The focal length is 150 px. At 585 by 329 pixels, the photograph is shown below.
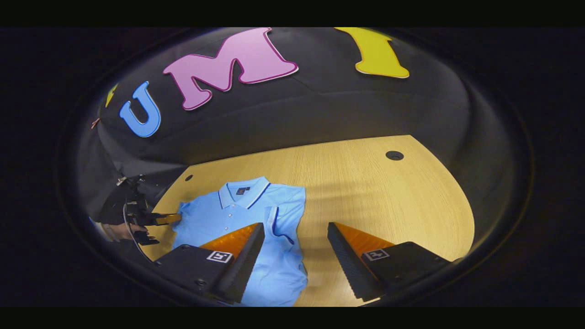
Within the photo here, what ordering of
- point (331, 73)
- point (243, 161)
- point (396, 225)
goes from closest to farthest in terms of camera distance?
point (396, 225) → point (331, 73) → point (243, 161)

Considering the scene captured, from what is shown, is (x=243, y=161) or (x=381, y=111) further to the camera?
(x=243, y=161)

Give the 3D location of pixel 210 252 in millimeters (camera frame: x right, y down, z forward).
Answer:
(-53, 61, 68)

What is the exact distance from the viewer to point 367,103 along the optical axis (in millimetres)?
375

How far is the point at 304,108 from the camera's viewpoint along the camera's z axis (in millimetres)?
418

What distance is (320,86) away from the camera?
1.137ft

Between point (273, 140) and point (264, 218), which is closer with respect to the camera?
point (264, 218)

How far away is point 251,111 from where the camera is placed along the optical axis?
16.85 inches

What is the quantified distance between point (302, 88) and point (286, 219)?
390 millimetres

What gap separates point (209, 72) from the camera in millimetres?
284

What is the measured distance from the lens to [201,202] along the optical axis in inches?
16.58

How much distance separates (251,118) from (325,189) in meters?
0.35

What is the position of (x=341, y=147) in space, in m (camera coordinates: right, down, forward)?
(0.171, -0.082, 0.495)

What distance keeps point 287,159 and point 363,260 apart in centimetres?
47.2

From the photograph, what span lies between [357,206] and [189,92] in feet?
2.02

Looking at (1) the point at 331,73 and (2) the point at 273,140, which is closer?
(1) the point at 331,73

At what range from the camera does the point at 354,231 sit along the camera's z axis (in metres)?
0.11

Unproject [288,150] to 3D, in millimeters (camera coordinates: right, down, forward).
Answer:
(-20, -81, 575)

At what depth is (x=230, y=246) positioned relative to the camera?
0.09 m

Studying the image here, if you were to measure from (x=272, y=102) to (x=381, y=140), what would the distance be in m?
0.42

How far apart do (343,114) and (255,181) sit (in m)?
0.38

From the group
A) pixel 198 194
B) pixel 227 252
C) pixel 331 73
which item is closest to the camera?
pixel 227 252

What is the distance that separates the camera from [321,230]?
0.896 feet
